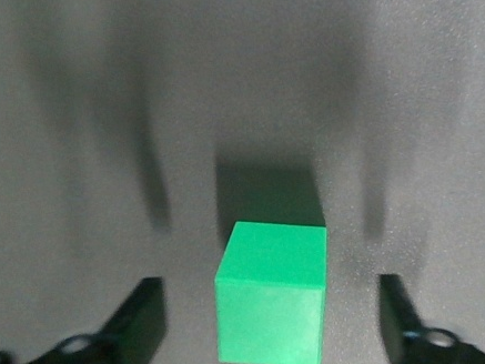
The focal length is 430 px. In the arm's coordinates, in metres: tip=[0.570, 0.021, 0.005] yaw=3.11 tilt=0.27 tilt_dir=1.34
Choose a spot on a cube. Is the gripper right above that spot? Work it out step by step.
Cube: pixel (270, 293)
Spot straight below the gripper: (272, 309)
Error right in the image ≈ 0.003 m
Error up in the image ≈ 0.027 m
Image right, in the arm's axes = (cos(yaw), sin(yaw)) = (cos(3.11), sin(3.11)) = (-1.000, 0.032)
Image up, in the arm's axes = (-sin(yaw), cos(yaw)) = (-0.032, -1.000)
Move = error right × image right + error up × image up = 0.003 × (-1.000, 0.032) + 0.027 × (-0.032, -1.000) = (-0.004, -0.027) m
Goal = tip + move = (0.570, 0.021) + (-0.004, -0.027) = (0.566, -0.006) m
Length of the move = √((-0.004)² + (-0.027)²) = 0.027 m
Lined up (within 0.02 m)? 0.027 ≥ 0.02, so no
